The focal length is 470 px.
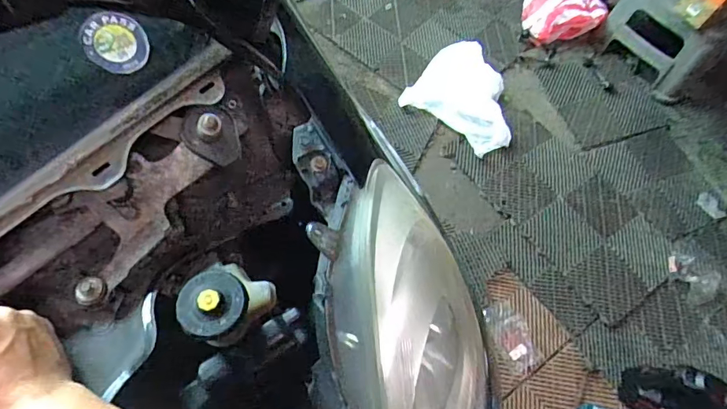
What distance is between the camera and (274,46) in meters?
0.537

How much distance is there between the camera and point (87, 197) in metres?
0.490

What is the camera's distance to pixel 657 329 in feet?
4.788

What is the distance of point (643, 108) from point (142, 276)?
1.989 m

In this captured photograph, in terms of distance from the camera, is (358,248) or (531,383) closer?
(358,248)

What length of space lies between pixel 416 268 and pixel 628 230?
137.8 cm

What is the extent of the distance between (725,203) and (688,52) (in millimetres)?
568

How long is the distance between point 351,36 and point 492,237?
1034mm

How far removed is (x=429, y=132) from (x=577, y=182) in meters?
0.563

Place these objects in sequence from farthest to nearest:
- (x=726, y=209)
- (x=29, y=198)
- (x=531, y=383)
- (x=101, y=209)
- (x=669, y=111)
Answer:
(x=669, y=111) → (x=726, y=209) → (x=531, y=383) → (x=101, y=209) → (x=29, y=198)

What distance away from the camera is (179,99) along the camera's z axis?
1.636 feet

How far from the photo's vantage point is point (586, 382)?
1.383 metres

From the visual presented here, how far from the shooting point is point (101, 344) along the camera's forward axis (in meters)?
0.461

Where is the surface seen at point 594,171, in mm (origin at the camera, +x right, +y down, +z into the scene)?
(845, -119, 1723)

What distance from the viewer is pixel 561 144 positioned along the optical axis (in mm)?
1771

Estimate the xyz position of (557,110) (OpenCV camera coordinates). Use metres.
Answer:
(0.765, -0.371, 1.858)

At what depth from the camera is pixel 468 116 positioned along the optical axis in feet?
5.775

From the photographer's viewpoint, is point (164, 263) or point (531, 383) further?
point (531, 383)

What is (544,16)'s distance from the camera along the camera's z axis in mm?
1955

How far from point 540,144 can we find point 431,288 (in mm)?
1402

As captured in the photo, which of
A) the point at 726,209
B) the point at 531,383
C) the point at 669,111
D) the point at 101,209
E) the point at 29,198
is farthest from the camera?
the point at 669,111

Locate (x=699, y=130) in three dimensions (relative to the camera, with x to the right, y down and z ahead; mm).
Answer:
(1306, -286, 1829)
